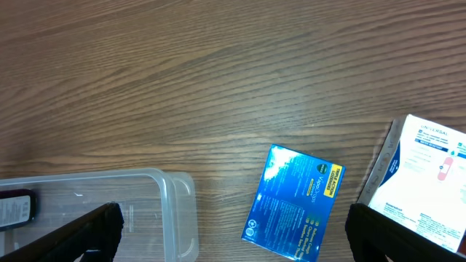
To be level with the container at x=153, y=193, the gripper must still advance 18.2 centimetres.
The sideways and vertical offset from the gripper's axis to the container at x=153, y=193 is 10.6 centimetres to the left and 13.9 centimetres down.
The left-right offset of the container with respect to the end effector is 10.6 centimetres to the left.
